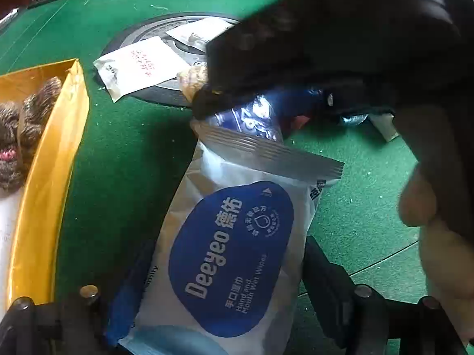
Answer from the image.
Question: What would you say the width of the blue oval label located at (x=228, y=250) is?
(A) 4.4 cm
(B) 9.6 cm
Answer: (A) 4.4 cm

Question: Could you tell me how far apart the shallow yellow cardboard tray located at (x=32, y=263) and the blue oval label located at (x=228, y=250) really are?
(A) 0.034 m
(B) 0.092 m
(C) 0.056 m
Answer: (B) 0.092 m

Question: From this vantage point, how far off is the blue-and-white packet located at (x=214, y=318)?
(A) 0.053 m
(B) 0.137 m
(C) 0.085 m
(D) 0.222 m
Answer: (C) 0.085 m

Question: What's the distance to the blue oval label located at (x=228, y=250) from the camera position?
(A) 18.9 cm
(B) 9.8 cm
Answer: (B) 9.8 cm

